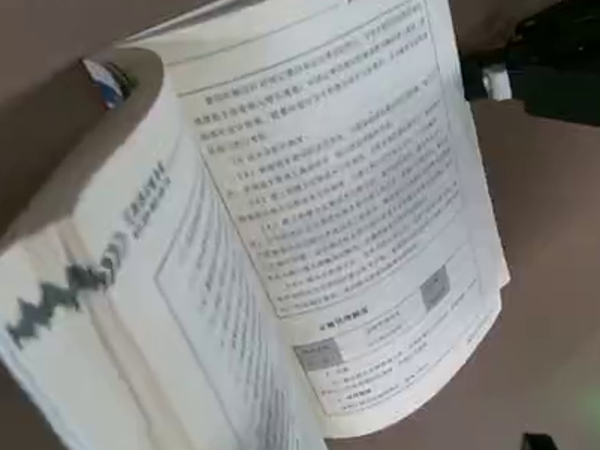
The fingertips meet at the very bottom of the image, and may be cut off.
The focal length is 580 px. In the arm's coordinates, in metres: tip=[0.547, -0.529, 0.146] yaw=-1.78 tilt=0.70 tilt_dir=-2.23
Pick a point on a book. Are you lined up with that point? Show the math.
Book: at (220, 334)
Spot straight below the gripper: (255, 341)
Error right in the picture: about -0.018 m
Error up in the picture: about 0.020 m
Picture right, in the arm's axes = (cos(yaw), sin(yaw)) = (cos(-1.78), sin(-1.78)) = (-0.208, -0.978)
Picture up, in the arm's axes = (-sin(yaw), cos(yaw)) = (0.978, -0.208)
Move = error right * picture right + error up * picture up = -0.018 * (-0.208, -0.978) + 0.020 * (0.978, -0.208) = (0.023, 0.013) m
New position = tip + move = (0.547, -0.529) + (0.023, 0.013) = (0.570, -0.516) m
Length of the move = sqrt(0.023^2 + 0.013^2) = 0.026 m
Lined up (within 0.02 m)? 0.026 >= 0.02, so no
